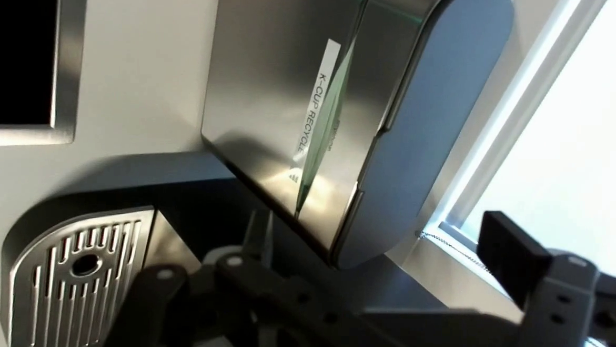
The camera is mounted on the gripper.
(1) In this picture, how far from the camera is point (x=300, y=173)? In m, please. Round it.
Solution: About 0.33 m from the camera.
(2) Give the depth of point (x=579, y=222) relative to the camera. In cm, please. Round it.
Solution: I'd estimate 75 cm.
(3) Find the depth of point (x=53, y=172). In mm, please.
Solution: Depth: 348 mm.
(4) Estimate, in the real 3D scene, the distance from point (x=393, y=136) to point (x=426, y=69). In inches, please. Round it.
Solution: roughly 2 in
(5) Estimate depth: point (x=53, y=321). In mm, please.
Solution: Maybe 391 mm.
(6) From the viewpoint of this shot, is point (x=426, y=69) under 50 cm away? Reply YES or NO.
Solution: YES
